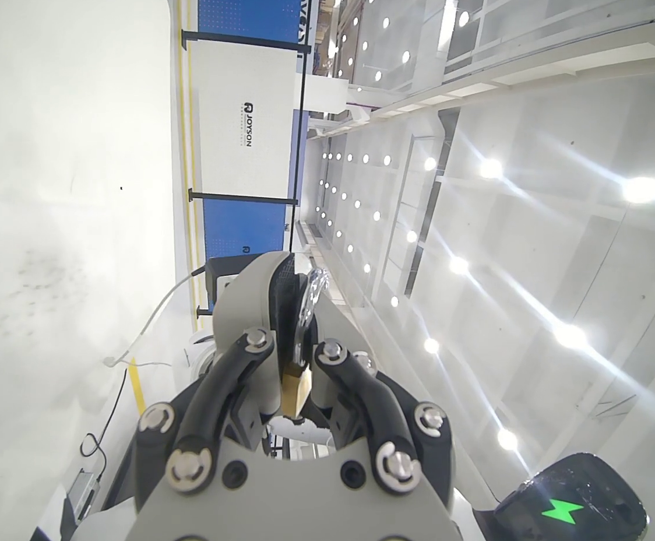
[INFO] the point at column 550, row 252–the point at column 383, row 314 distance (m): 5.98
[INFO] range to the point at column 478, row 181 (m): 8.41
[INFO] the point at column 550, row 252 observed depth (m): 6.68
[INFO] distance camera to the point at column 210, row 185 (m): 2.97
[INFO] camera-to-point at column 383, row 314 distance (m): 11.41
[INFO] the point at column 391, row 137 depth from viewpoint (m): 11.53
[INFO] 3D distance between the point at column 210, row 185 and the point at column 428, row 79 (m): 9.46
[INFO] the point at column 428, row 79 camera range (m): 9.36
